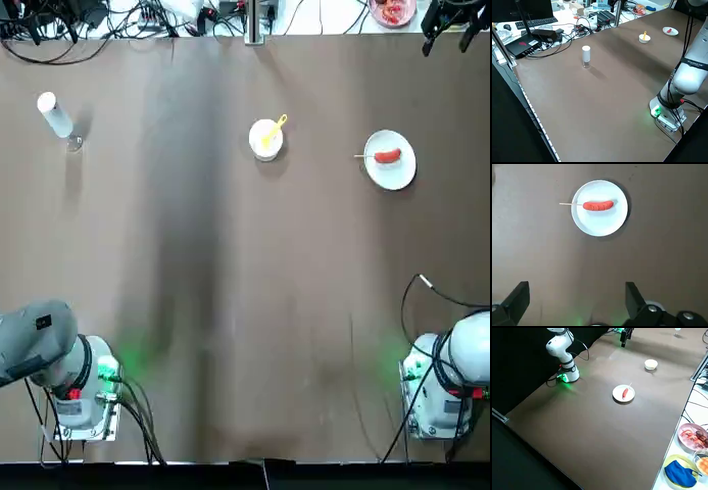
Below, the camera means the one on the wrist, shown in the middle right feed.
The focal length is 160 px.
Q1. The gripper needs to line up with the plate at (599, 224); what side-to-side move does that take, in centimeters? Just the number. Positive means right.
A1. 4.7

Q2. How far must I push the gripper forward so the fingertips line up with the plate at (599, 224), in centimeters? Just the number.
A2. 40.8

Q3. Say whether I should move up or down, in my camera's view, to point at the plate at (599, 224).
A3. up

